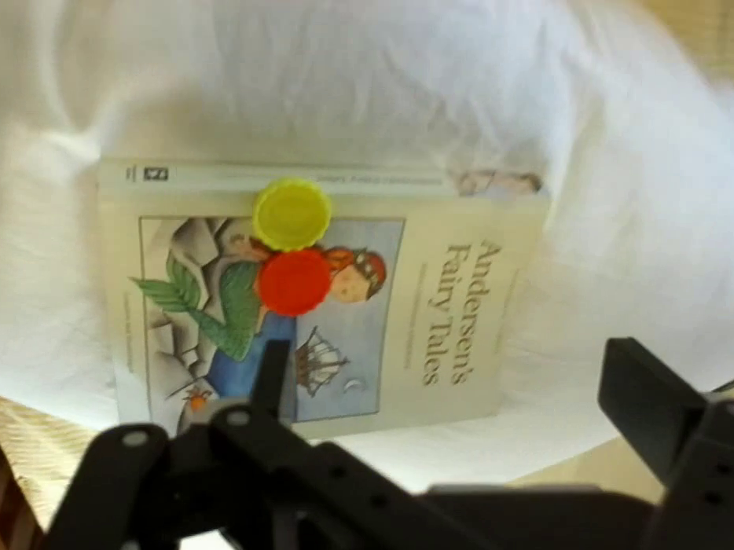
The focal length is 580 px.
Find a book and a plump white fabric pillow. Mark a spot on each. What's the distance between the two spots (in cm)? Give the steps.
Book: pixel (425, 248), depth ≈ 26.7 cm
Plump white fabric pillow: pixel (548, 87), depth ≈ 27.5 cm
Gap in the image plane ≈ 9.8 cm
Depth gap = 27.5 - 26.7 = 0.8 cm
Total distance = √(gap in the image plane² + depth gap²) = √(9.8² + 0.8²) = 9.8 cm
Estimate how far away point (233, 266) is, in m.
0.242
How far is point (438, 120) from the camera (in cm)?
24.9
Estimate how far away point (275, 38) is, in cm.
21.0
